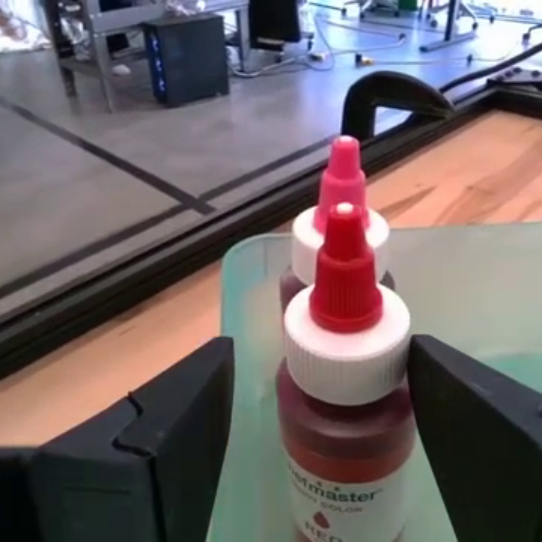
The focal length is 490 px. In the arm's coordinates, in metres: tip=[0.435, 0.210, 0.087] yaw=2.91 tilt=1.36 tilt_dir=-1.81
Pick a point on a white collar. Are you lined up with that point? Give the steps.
White collar: pixel (399, 354)
Going straight down, the gripper lands at: (325, 360)
Gap right in the picture ≈ 0.015 m
Gap up in the picture ≈ -0.006 m
Picture right, in the arm's axes = (cos(yaw), sin(yaw)) = (cos(2.91), sin(2.91)) = (-0.973, 0.230)
Picture up, in the arm's axes = (-sin(yaw), cos(yaw)) = (-0.230, -0.973)
Move = gap right · picture right + gap up · picture up = 0.015 · (-0.973, 0.230) + (-0.006) · (-0.230, -0.973) = (-0.013, 0.009) m
New position = tip + move = (0.435, 0.210) + (-0.013, 0.009) = (0.422, 0.219) m
Distance to move = √((-0.013)² + 0.009²) = 0.016 m
Lined up (within 0.02 m)? 0.016 < 0.02, so yes
